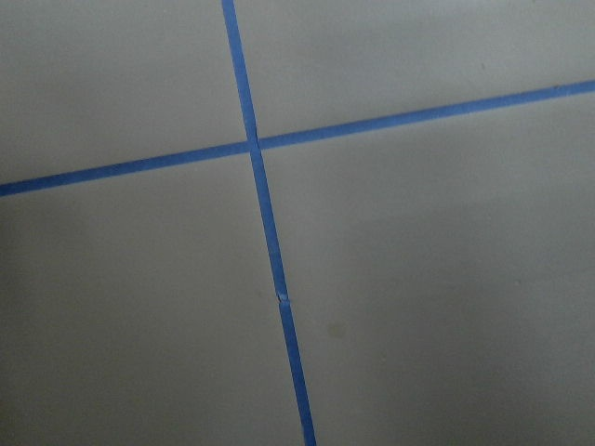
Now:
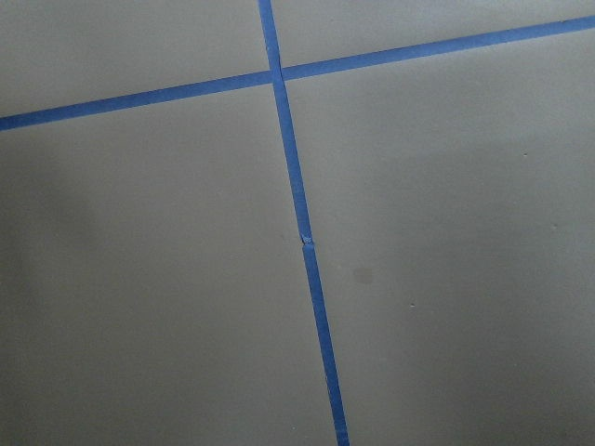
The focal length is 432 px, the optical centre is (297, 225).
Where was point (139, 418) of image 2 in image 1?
out of view
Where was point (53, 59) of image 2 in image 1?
[44, 132]
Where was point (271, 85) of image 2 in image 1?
[248, 154]
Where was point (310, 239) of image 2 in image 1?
[285, 296]
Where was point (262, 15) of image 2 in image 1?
[240, 90]
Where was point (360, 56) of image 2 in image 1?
[331, 127]
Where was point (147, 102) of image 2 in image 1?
[132, 171]
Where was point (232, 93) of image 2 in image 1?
[212, 162]
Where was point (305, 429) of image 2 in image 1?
out of view
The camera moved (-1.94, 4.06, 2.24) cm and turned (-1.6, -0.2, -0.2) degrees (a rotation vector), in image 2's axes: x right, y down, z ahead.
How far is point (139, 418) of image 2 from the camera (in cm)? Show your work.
Same point in image 1: out of view, so can't triangulate
Depth ≈ 36.4 cm
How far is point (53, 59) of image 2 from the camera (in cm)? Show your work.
Same point in image 1: (44, 132)
Lens distortion: small
Corrected for the turn = (44, 132) rotated by (1.6, 0.2, 0.2) degrees = (45, 119)
Parallax in y = 119 - 59 = 60 px
Pixels from centre = 119 - 225 = -106 px
Depth = (focal length × move down - pixels from centre × move ahead) / parallax = (432 × 4.06 - (-106) × 2.24) / 60 = (1753.92 - (-237.44)) / 60 = 1991.36 / 60 = 33.2 cm
